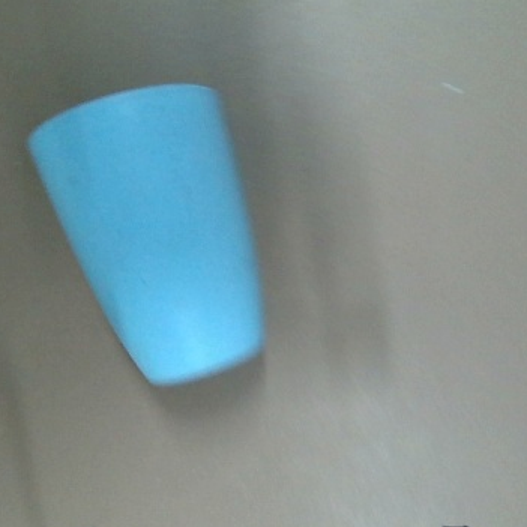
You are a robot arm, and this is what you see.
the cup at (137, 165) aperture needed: 6.4 cm
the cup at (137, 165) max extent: 10.1 cm
